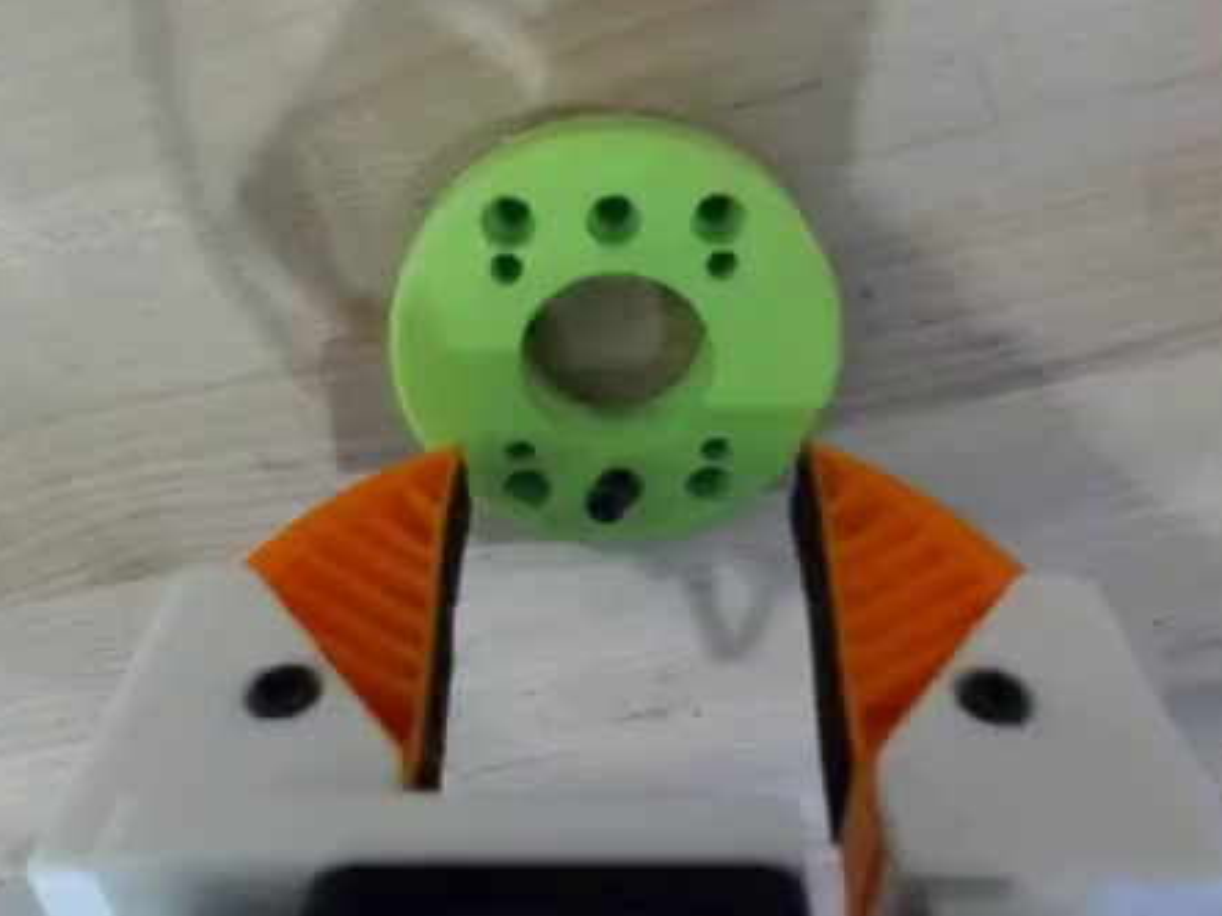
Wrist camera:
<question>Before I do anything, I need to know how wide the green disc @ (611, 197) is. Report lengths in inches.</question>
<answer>Looks like 3.4 in.</answer>
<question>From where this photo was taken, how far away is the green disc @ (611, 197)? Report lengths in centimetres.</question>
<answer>About 18.9 cm from the camera.</answer>
